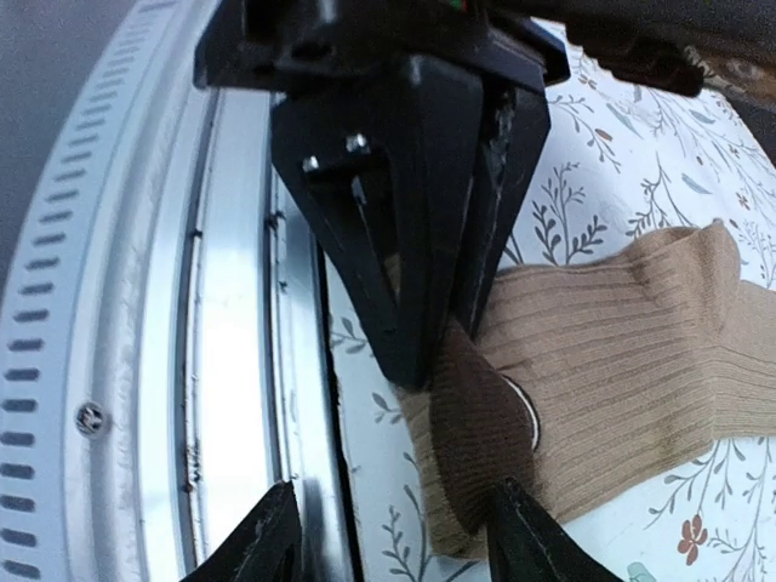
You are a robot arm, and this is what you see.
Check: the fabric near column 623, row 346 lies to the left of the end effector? no
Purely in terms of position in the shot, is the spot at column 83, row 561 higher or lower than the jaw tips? lower
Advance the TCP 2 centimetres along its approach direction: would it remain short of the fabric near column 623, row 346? yes
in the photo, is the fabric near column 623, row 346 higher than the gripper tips yes
